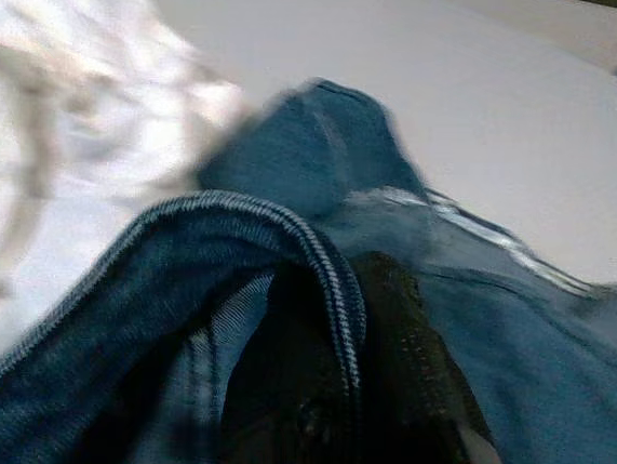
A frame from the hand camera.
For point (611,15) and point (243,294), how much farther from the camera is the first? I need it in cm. 79.4 centimetres
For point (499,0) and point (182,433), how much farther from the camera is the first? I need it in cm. 78.0 centimetres
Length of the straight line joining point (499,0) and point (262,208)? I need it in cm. 100.2 centimetres
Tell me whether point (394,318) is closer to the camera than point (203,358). yes
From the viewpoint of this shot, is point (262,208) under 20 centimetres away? yes
